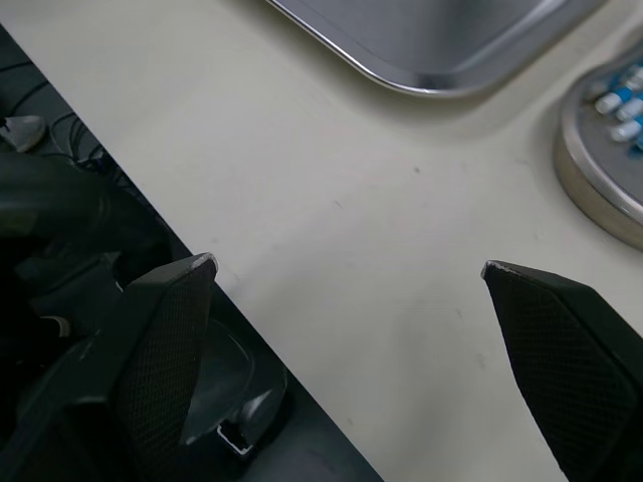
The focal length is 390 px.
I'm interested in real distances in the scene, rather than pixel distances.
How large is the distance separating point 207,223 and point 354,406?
9.4 centimetres

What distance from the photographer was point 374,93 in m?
0.196

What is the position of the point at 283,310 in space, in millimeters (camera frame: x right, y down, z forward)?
(-14, 26, 152)

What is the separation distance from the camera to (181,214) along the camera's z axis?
0.556 feet

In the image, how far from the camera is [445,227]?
16.6 centimetres

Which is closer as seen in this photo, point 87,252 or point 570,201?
point 570,201

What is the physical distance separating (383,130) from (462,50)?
70mm

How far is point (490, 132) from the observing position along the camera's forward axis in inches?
7.28

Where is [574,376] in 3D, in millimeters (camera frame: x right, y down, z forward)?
(45, 23, 68)

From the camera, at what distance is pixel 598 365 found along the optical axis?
0.062 m

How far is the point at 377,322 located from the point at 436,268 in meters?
0.033

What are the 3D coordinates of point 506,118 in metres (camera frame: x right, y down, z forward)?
(0.091, -0.060, 0.188)

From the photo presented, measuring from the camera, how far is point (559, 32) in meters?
0.188

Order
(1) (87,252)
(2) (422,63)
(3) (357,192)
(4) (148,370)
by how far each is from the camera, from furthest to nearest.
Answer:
(1) (87,252) > (2) (422,63) > (3) (357,192) > (4) (148,370)

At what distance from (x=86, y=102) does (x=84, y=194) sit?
0.922 ft

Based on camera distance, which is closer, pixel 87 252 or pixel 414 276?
pixel 414 276

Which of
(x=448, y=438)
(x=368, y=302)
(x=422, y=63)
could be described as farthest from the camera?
(x=422, y=63)

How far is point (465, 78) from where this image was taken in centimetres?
17.4

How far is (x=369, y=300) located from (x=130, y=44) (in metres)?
0.192

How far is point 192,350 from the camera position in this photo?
84 mm

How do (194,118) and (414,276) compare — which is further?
(194,118)

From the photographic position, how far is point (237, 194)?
0.572 ft

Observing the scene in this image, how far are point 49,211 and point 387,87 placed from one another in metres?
0.373
